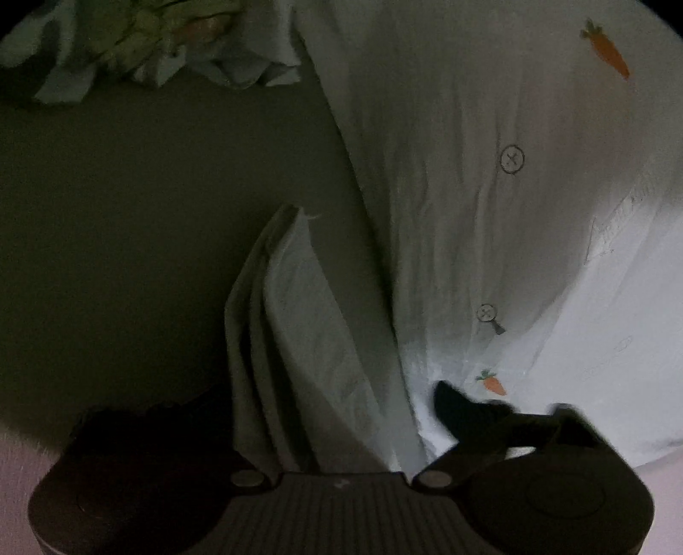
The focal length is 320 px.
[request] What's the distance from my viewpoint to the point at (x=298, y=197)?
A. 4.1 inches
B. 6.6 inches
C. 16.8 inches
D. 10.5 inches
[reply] D.
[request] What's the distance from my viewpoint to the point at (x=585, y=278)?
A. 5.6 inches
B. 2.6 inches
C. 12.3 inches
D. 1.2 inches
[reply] C.
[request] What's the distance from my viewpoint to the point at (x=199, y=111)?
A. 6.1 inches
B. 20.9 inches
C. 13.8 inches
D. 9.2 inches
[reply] A.
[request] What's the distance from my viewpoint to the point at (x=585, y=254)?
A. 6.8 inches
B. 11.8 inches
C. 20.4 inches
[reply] B.
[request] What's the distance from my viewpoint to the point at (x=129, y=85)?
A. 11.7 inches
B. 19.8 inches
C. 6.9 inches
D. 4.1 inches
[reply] D.
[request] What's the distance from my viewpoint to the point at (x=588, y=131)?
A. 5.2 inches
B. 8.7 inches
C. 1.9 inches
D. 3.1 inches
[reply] B.
